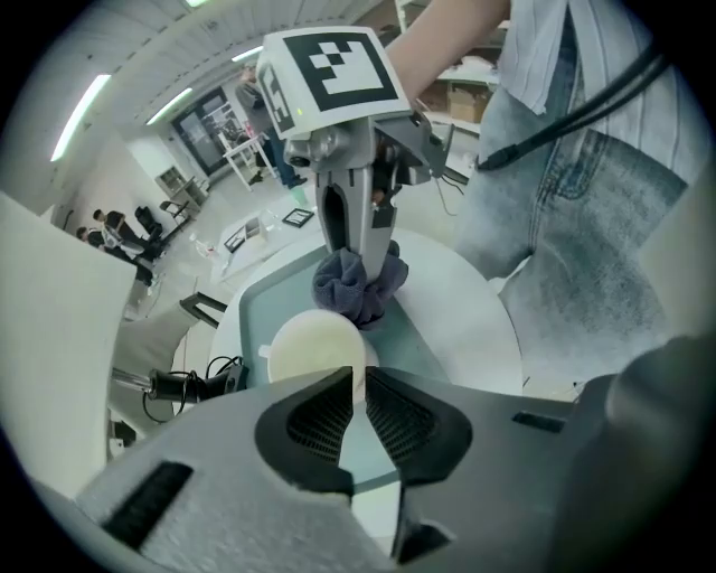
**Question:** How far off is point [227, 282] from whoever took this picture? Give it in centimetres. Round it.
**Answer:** 75 centimeters.

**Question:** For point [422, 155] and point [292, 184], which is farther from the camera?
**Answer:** Point [292, 184].

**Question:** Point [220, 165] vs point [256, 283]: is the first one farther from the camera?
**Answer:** Yes.

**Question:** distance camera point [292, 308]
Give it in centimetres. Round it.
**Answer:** 25 centimeters.

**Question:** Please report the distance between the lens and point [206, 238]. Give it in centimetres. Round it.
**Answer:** 200 centimeters.

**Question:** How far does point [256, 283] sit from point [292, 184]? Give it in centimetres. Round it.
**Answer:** 255 centimeters.

